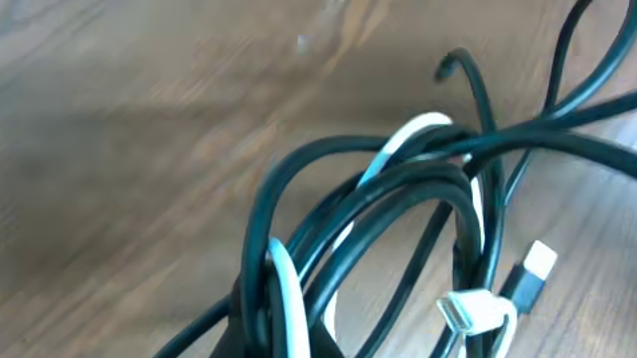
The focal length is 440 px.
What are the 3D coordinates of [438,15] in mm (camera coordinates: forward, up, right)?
(450, 164, 119)

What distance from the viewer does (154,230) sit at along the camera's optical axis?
0.313 metres

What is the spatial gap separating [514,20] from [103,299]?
465 millimetres

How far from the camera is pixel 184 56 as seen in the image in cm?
37.1

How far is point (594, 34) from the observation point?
1.582 ft

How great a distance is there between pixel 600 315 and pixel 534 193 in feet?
0.360

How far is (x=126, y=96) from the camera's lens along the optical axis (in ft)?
1.136

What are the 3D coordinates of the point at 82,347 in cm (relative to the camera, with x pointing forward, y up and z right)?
(27.5, -11.4, -16.0)

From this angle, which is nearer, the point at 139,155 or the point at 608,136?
the point at 139,155

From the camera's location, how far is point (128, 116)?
34.1 centimetres

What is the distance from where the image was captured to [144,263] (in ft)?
0.996

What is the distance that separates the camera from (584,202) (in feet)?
1.322

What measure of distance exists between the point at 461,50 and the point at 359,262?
0.236 metres

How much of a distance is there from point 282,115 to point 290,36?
83 mm

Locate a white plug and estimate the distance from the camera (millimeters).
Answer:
(472, 311), 114 millimeters

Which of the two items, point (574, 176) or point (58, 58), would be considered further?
point (574, 176)

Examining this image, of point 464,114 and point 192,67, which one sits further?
point 464,114

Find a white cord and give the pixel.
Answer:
(418, 124)

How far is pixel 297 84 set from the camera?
15.12 inches
